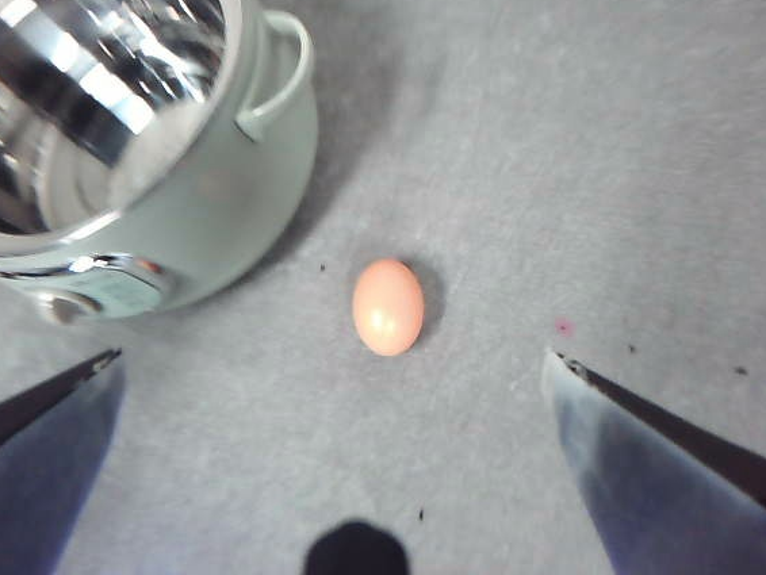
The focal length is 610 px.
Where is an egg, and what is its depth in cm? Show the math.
Pixel: (390, 306)
Endpoints: (388, 259), (388, 355)
Size in the image = 355 - 259 = 96 px
Real size ≈ 5.7 cm
Depth = focal length · real size / size in the image = 610 · 5.7 / 96 = 36.2 cm
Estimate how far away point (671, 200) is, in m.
0.36
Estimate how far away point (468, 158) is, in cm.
40.7
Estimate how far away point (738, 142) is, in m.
0.36
